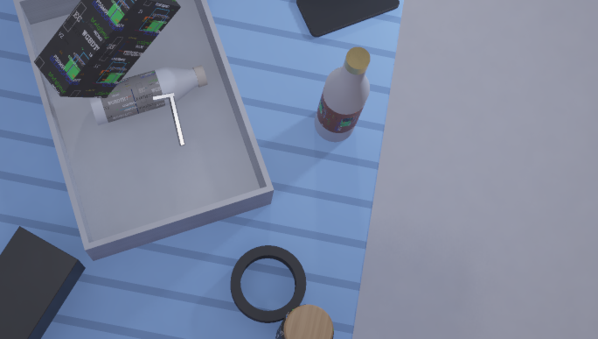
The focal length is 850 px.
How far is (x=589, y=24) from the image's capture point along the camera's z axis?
2.125 metres

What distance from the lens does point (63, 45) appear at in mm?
1081

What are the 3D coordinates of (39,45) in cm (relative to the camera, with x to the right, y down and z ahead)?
(-38.4, -18.3, 124.7)

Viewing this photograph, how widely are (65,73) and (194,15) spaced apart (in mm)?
269

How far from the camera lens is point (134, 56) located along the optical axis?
1.136 m

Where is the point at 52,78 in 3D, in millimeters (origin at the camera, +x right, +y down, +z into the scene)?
(-319, -118, 1091)

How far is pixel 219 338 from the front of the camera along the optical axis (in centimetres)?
114.9

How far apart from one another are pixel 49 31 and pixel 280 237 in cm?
46.2

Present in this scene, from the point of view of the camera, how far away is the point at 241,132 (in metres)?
1.222

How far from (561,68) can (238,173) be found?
1.159 meters

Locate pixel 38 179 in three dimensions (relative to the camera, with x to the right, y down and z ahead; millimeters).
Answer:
(-369, 14, 1191)

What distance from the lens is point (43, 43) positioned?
1.248 m

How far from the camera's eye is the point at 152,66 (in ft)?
4.110

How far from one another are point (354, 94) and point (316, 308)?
277 mm

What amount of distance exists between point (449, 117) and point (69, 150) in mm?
1070

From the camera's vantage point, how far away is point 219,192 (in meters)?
1.206

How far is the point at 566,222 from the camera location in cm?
196.9

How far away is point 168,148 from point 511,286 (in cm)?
100.4
